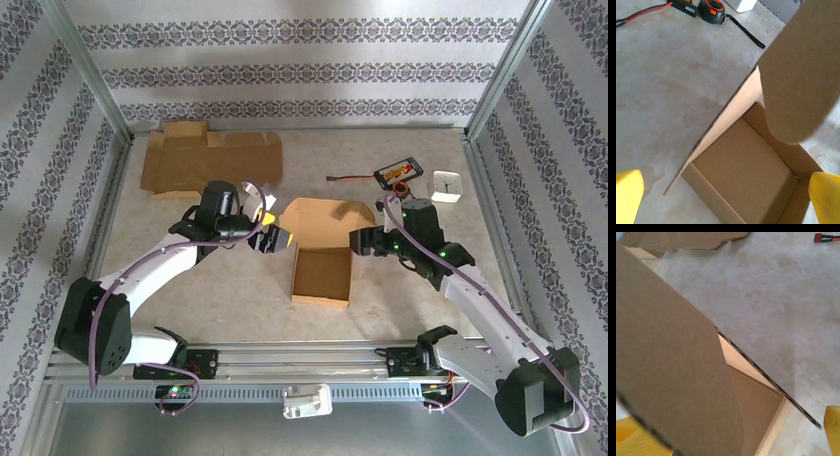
Determine the left-right offset of the box @ (755,409) from the fingertips.
0.6 cm to the right

How far does the TCP still need to travel forward to reach the level of the box @ (755,409)?
(a) 12.0 cm
(b) 25.4 cm
(a)

